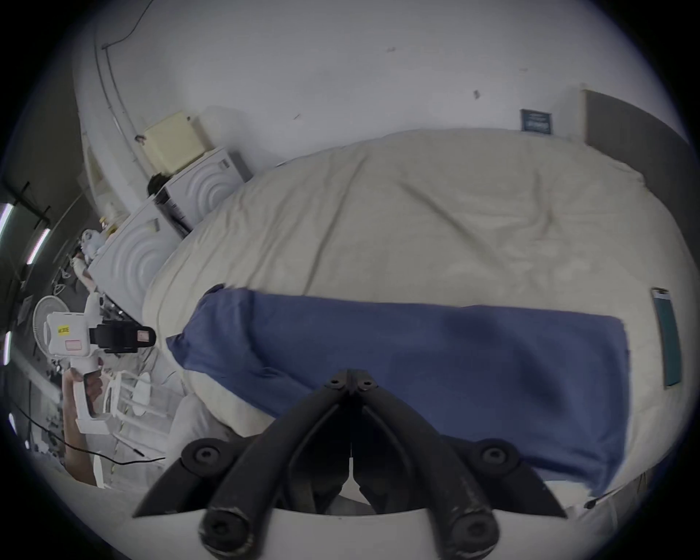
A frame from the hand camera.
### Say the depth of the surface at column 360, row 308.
25.0 cm

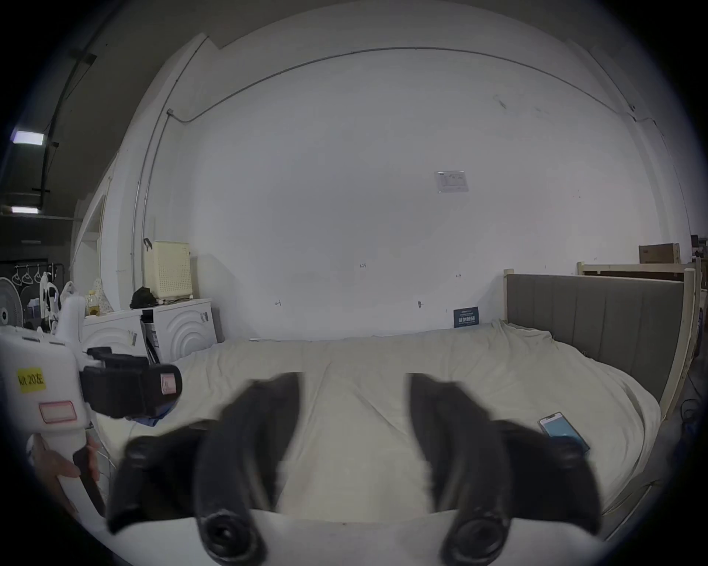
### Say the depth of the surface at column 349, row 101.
130.0 cm

